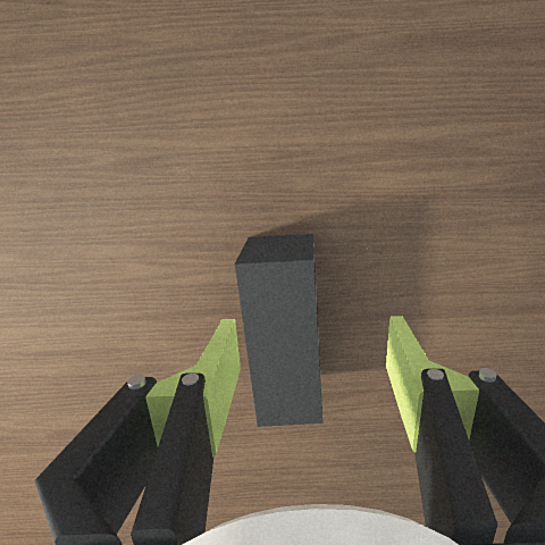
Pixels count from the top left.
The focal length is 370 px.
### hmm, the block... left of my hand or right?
left

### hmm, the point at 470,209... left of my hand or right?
right

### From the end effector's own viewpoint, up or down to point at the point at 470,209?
Should be up.

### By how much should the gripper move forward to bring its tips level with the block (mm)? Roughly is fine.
49 millimetres ahead.

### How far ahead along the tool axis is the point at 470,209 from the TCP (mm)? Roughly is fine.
97 millimetres forward.

